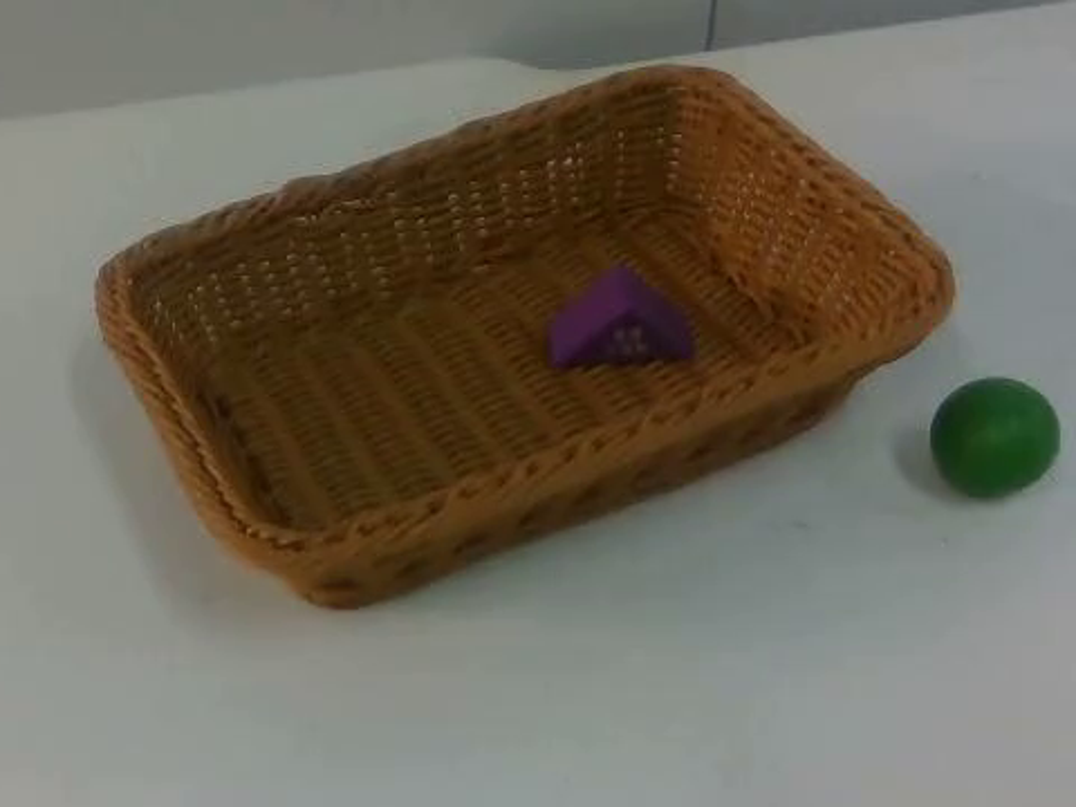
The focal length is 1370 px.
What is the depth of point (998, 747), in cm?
46.7
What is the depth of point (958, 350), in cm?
59.7
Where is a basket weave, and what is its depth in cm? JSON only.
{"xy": [326, 341], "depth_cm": 61.9}
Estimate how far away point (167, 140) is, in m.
0.756
